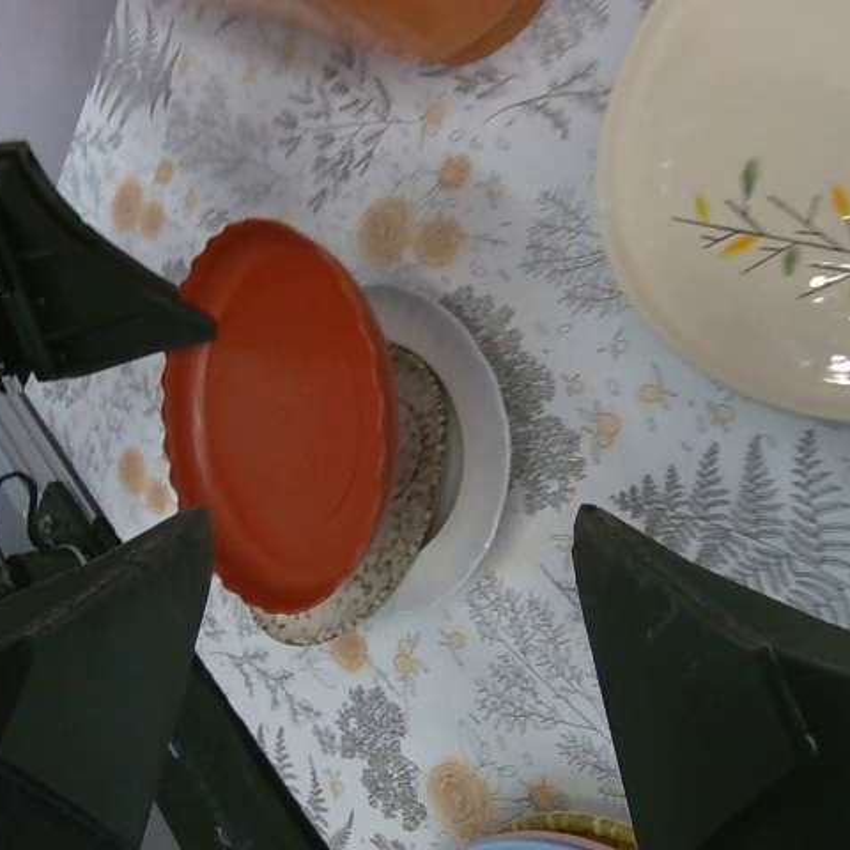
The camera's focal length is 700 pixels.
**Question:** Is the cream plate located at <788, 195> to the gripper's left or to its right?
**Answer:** right

